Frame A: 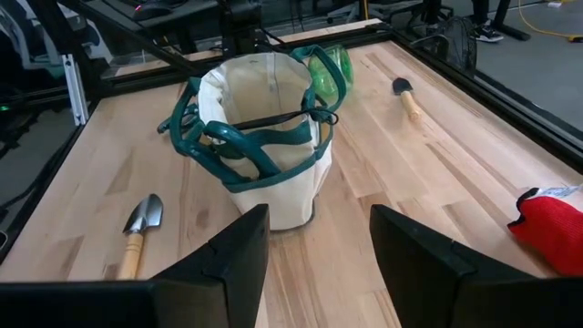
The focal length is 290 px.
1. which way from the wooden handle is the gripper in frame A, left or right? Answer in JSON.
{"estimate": "left"}
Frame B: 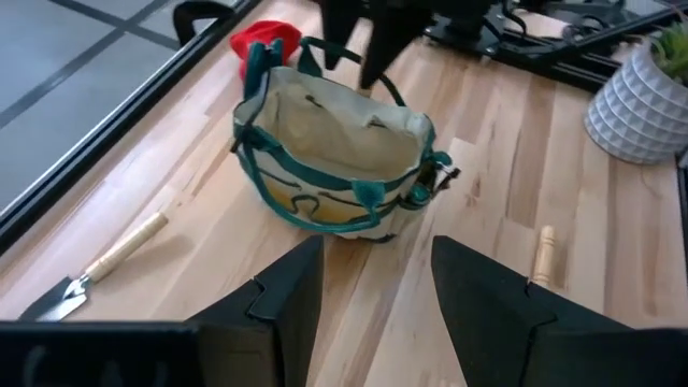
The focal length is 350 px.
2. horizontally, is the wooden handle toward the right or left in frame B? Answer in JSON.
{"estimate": "left"}
